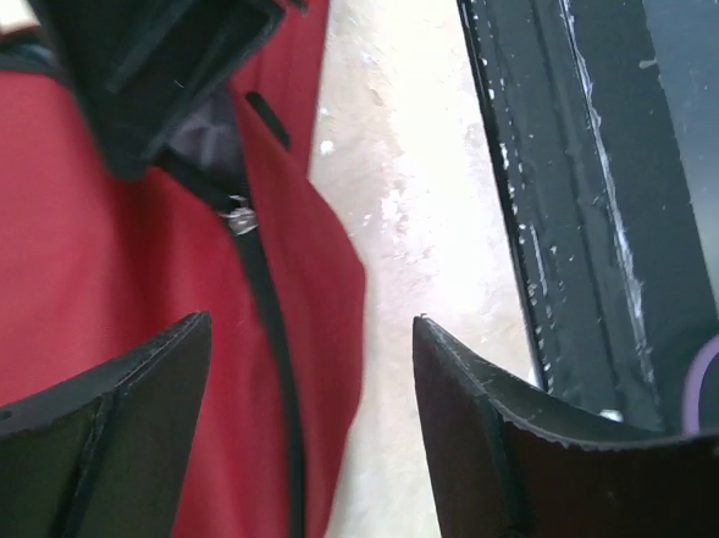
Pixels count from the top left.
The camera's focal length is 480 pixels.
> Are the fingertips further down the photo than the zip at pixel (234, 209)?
yes
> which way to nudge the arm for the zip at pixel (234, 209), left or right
left
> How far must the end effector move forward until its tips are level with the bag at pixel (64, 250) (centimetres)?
6.3
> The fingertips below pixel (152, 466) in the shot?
no
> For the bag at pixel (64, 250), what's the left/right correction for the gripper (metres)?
0.115 to the left
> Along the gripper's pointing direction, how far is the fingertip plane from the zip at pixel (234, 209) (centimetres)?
10.1
